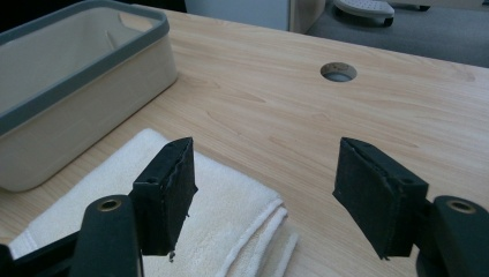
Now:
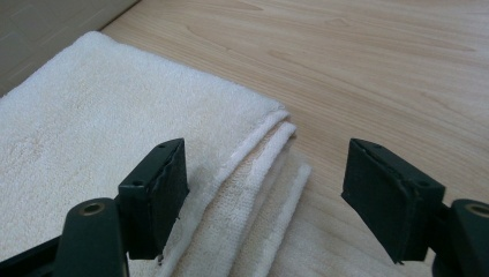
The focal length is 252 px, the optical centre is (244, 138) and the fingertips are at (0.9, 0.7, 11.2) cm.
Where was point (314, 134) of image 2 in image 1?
[301, 208]
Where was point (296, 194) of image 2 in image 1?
[288, 255]
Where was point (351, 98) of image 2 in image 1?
[329, 180]
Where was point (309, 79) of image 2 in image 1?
[299, 162]
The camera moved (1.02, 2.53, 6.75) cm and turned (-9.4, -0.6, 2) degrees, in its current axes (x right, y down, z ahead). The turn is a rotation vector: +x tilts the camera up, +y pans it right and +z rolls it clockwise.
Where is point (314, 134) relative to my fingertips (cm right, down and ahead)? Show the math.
Match in image 1: (301, 208)
Lens distortion: small
With the camera's turn undone = (301, 208) rotated by (9.4, 0.6, -2) degrees = (304, 163)
Shift in y = 163 − 134 = 29 px
Pixels from centre = 163 − 138 = 25 px
Depth = (focal length × move down − pixels from centre × move ahead) ÷ shift = (252 × 2.53 − 25 × 6.75) ÷ 29 = (637.56 − 168.75) ÷ 29 = 468.81 ÷ 29 = 16.2 cm
Right of the camera = (x − centre x) × depth ÷ focal length = (314 − 244) × 16.2 ÷ 252 = 4.5 cm
Down from the camera = (y − centre y) × depth ÷ focal length = (134 − 138) × 16.2 ÷ 252 = -0.3 cm
Offset = (right, down, depth) − fingertips = (4.5, -0.3, 16.2) − (0.9, 0.7, 11.2) = (3.6, -1.0, 5.0) cm
Would the fingertips close on that exact spot? no
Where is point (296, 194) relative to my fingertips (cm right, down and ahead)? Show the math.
Match in image 1: (288, 255)
Lens distortion: small, but there's too little parallax to triangulate reliably
Estimated depth ≈ 12.2 cm
Right of the camera = (x − centre x) × depth ÷ focal length = (296 − 244) × 12.2 ÷ 252 = 2.5 cm
Down from the camera = (y − centre y) × depth ÷ focal length = (194 − 138) × 12.2 ÷ 252 = 2.7 cm
Offset = (right, down, depth) − fingertips = (2.5, 2.7, 12.2) − (0.9, 0.7, 11.2) = (1.6, 2.0, 1.0) cm
Would the fingertips close on that exact spot? no
